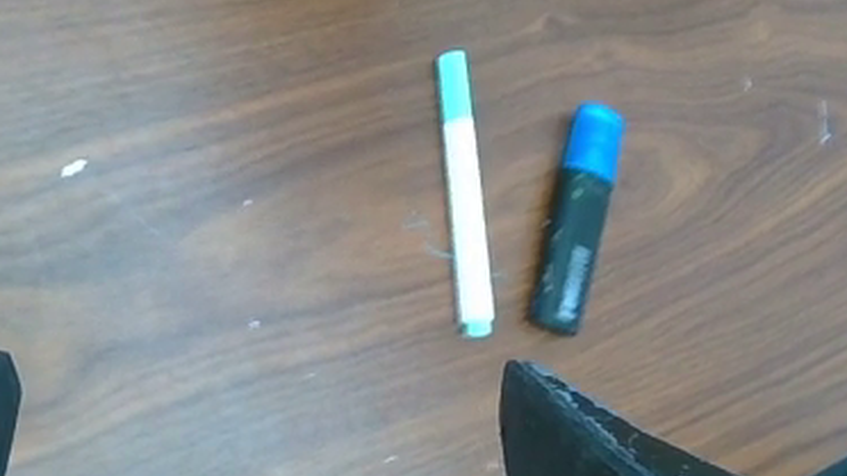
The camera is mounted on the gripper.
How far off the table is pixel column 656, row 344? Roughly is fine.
Approximately 0 cm.
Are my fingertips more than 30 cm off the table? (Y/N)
N.
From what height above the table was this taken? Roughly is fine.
Approximately 32 cm.
